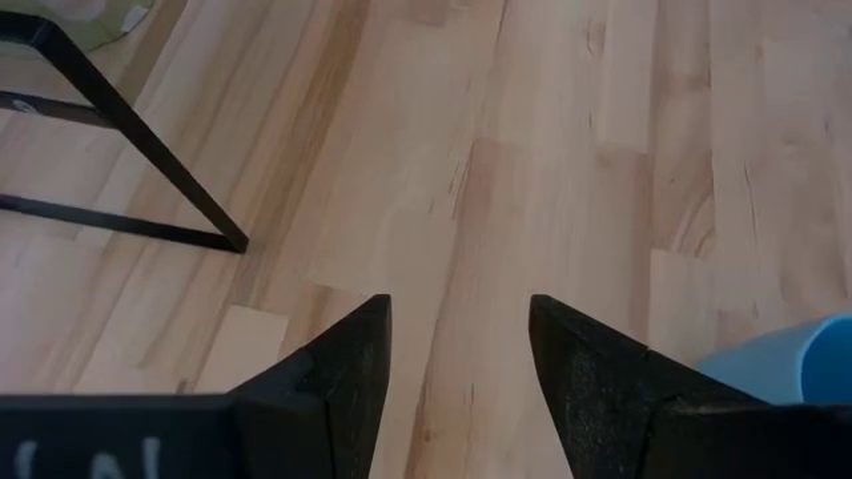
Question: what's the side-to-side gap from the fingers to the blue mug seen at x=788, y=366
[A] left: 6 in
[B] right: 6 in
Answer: B

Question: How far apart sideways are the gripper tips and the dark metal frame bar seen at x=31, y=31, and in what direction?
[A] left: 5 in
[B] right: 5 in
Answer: A

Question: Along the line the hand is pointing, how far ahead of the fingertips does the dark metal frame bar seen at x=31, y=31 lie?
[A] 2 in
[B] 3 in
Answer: A

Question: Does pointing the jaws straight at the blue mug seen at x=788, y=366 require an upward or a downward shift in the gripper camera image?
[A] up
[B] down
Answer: B

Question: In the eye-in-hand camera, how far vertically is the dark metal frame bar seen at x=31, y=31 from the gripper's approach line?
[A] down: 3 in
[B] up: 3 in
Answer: B

